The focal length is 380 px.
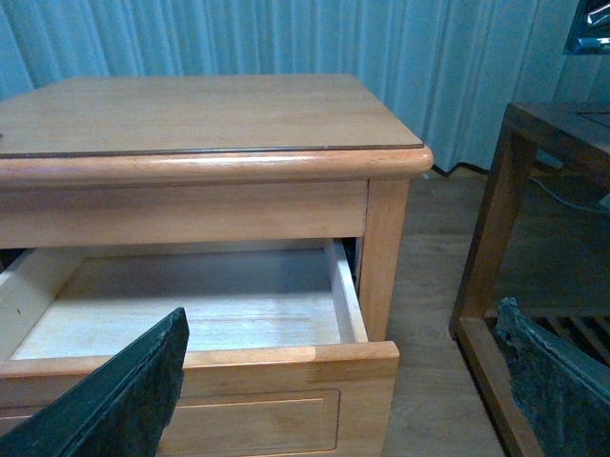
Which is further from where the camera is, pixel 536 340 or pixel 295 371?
pixel 295 371

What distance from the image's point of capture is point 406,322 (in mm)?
838

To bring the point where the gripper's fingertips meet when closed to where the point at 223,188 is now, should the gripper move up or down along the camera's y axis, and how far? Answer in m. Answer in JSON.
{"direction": "up", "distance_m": 0.061}

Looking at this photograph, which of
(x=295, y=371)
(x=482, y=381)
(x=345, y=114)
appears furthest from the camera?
(x=482, y=381)

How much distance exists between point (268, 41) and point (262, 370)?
1270 millimetres

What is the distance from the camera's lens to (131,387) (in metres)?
0.07

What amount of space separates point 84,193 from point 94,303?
0.19 metres

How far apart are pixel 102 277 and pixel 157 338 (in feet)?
1.57

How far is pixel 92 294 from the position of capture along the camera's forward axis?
1.547ft

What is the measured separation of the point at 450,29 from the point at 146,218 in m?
1.42

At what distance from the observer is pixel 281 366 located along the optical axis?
0.821 ft

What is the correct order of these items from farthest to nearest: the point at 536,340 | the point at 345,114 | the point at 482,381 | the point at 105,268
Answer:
the point at 482,381 > the point at 105,268 > the point at 345,114 > the point at 536,340

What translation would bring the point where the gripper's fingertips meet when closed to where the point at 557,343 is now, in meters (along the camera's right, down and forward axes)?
(0.046, 0.001, -0.020)

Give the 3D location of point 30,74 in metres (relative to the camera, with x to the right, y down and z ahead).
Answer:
(-0.880, -0.509, 1.204)

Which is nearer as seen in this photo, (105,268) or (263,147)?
(263,147)

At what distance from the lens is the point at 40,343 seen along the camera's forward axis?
404mm

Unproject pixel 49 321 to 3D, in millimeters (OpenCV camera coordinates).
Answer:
(-295, 101, 431)

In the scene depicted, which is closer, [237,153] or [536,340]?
[536,340]

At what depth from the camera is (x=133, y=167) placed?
1.005ft

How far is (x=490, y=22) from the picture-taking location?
1348mm

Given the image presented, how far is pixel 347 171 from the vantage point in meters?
0.32

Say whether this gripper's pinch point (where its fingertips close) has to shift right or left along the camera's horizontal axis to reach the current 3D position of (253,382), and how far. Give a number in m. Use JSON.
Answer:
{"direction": "left", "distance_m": 0.043}

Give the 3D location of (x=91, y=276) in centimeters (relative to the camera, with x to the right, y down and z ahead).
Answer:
(-28.5, 5.8, 50.3)

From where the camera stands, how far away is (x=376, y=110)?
0.43 meters

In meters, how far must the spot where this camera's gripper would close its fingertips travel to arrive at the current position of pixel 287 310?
0.35

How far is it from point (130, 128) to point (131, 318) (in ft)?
0.70

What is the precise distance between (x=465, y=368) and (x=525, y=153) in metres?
0.41
